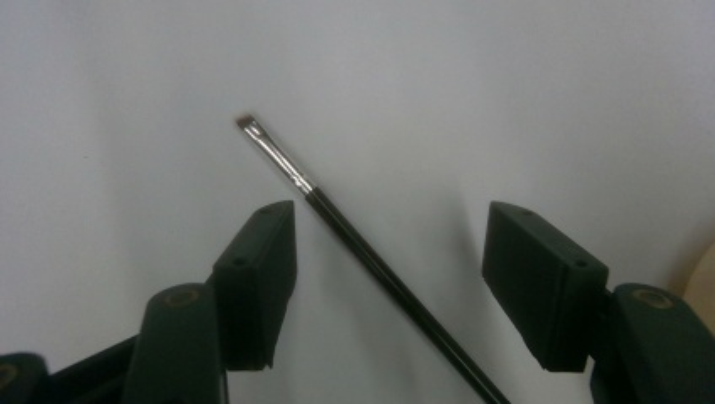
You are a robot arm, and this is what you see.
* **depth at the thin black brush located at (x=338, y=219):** 12.2 centimeters
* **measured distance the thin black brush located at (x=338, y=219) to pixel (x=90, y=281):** 8.7 centimeters
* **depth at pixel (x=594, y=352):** 6.8 centimeters
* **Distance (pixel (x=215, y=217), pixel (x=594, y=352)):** 11.1 centimeters
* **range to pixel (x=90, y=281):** 12.4 centimeters
